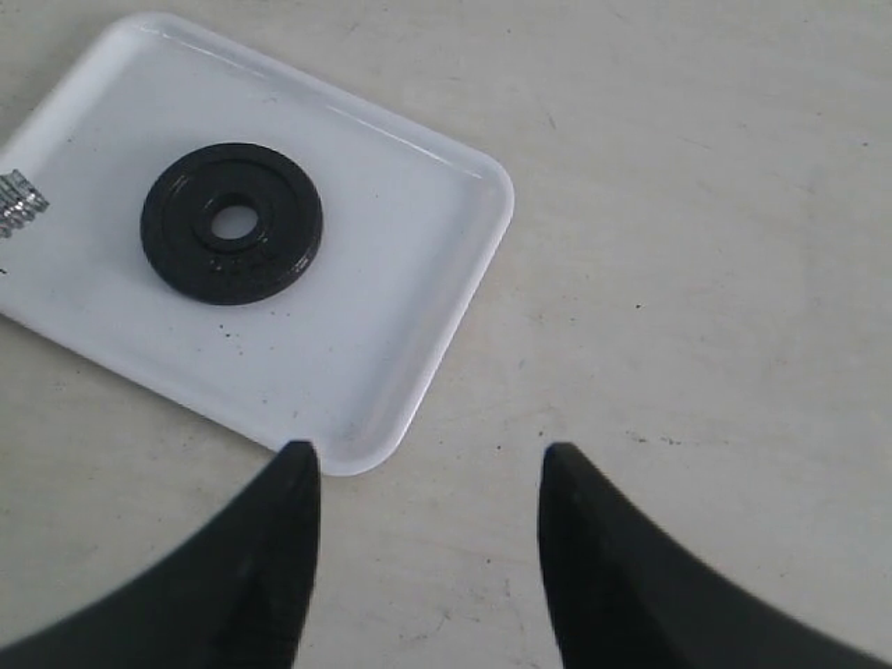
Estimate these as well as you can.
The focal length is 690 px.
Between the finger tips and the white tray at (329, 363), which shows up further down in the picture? In the picture, the finger tips appear further down.
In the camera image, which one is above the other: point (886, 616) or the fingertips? In the camera image, the fingertips are above point (886, 616).
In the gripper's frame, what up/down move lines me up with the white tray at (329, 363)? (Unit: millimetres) It's 75 mm down in the gripper's frame.
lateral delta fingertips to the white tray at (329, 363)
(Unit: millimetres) My estimate is 55 mm to the left.
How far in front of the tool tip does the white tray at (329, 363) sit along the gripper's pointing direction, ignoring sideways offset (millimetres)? Approximately 212 mm.
